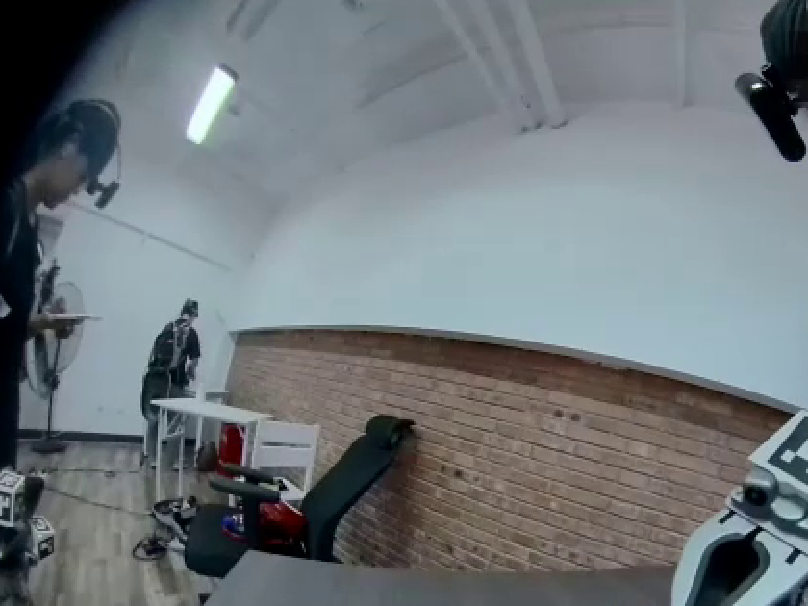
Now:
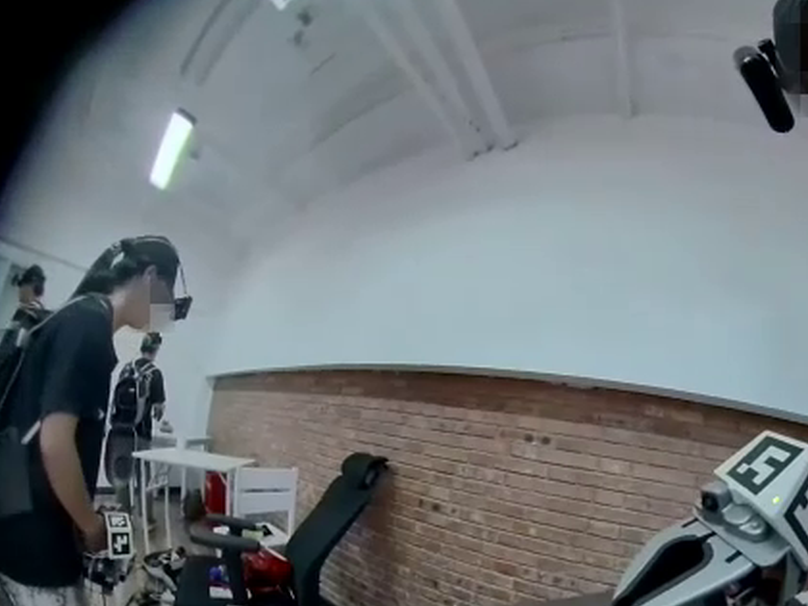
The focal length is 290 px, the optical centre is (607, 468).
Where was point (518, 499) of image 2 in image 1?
[542, 472]
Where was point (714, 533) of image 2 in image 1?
moved
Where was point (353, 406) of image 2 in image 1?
[381, 369]
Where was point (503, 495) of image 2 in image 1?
[527, 467]
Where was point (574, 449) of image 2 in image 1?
[602, 428]
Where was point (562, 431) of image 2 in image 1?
[592, 410]
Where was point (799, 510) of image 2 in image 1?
moved
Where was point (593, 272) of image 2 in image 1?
[638, 256]
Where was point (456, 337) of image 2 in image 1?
[495, 308]
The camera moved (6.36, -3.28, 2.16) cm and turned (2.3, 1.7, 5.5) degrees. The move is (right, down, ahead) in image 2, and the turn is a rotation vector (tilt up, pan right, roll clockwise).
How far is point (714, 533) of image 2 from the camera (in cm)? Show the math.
Match in image 1: it moved, so can't triangulate
Estimated depth: about 23.2 cm
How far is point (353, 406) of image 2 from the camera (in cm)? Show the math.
Match in image 1: (381, 369)
Lens distortion: too large to triangulate
Estimated depth: about 123.9 cm
